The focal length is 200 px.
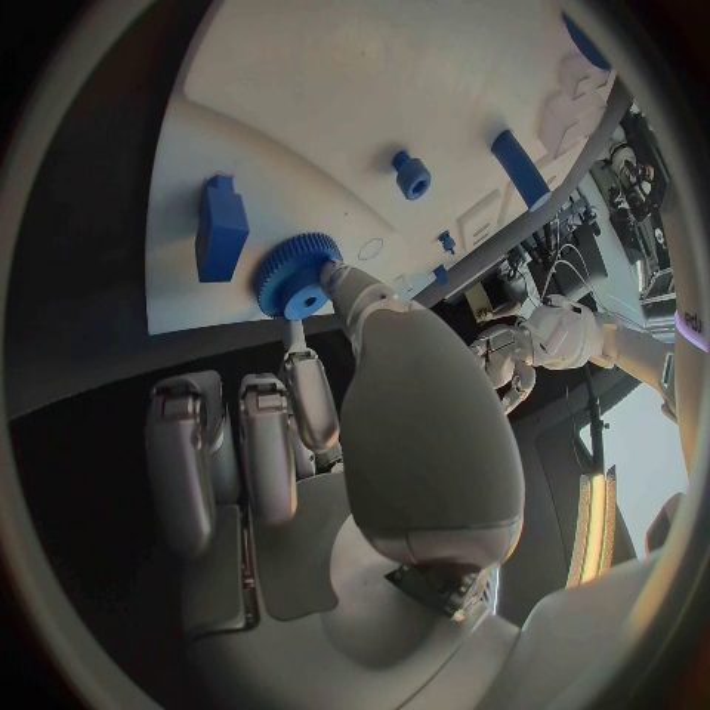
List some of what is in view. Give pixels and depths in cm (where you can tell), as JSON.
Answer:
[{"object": "small blue peg", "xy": [408, 175], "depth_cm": 6.5}, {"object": "longer blue bar", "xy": [519, 166]}, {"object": "blue block", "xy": [222, 230], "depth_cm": 4.8}]

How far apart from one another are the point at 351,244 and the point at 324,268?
0.035 meters

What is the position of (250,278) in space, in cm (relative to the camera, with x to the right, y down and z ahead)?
(-6.1, -3.8, 11.2)

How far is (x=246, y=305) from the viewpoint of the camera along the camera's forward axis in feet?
0.437

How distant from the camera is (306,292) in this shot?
0.380 ft

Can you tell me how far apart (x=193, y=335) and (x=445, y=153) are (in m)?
0.198

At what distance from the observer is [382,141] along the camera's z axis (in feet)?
0.198

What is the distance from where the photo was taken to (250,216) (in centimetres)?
7.6

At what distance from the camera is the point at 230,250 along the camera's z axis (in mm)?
56

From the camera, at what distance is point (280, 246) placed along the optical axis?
102 mm

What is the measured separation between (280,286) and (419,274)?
22.5cm

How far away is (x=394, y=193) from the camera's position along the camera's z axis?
90 millimetres

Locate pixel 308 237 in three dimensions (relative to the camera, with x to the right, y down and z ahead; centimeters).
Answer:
(-2.3, -5.4, 10.5)

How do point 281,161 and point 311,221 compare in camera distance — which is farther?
point 311,221

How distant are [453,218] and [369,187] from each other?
0.445 ft

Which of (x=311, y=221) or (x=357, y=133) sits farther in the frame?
(x=311, y=221)

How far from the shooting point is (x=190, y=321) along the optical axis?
11.0 centimetres

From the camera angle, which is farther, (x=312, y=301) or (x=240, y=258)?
(x=312, y=301)
